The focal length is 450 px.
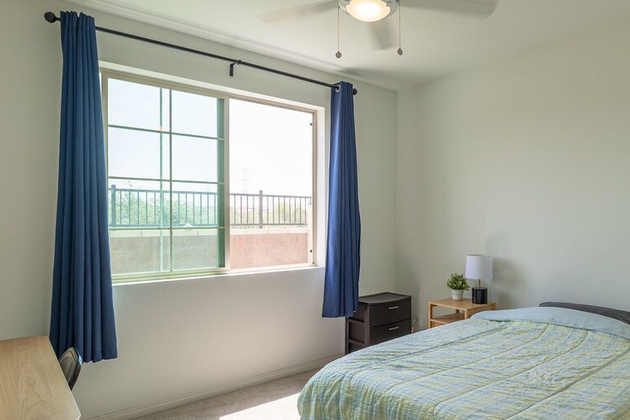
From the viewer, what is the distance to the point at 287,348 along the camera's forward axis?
3.95 meters

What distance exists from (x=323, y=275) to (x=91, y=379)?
6.41 ft

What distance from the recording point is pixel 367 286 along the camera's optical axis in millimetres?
4482

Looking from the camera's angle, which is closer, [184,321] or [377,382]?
[377,382]

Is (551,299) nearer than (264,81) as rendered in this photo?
Yes

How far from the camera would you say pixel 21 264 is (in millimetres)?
2978

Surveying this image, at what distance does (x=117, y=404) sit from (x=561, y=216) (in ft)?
11.5

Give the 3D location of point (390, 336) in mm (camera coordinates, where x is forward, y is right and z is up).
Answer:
(4119, 732, -1215)

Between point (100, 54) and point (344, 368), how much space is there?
2.60 m

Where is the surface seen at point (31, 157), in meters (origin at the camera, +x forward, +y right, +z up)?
(3.05, -1.69, 0.30)

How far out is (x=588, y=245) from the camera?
307cm

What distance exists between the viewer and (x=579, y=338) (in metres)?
2.50

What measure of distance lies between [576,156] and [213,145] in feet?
9.41

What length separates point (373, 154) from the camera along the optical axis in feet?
15.1

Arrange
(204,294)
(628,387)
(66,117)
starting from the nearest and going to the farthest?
1. (628,387)
2. (66,117)
3. (204,294)

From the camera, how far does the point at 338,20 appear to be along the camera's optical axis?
318 cm

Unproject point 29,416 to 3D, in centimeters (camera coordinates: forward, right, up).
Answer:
(151, -89, -66)

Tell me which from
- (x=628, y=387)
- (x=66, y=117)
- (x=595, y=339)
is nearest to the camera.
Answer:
(x=628, y=387)

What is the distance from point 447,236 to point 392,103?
5.16 feet

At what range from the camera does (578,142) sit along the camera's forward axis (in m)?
3.19

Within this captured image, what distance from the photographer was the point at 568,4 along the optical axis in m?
2.74

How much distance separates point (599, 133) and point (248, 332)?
3.15 m

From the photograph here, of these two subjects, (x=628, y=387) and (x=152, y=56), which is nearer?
(x=628, y=387)
